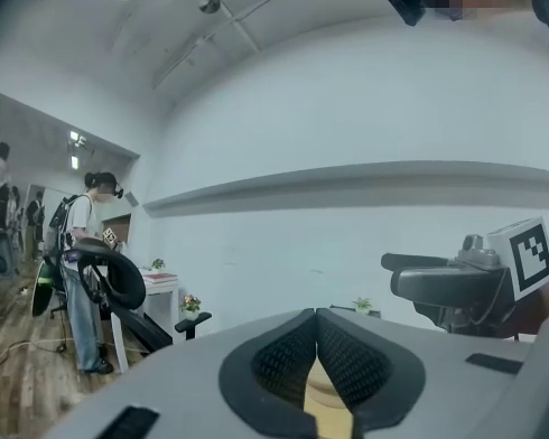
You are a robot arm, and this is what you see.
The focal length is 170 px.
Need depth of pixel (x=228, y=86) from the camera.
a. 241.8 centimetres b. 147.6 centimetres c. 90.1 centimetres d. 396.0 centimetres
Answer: b
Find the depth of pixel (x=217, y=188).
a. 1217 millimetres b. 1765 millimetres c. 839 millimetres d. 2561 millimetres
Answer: a
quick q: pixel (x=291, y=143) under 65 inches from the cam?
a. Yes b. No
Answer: a
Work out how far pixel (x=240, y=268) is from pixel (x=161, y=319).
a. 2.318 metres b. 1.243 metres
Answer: b
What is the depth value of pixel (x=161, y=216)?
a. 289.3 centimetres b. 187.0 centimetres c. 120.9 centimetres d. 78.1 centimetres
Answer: b
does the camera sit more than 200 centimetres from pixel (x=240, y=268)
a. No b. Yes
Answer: a
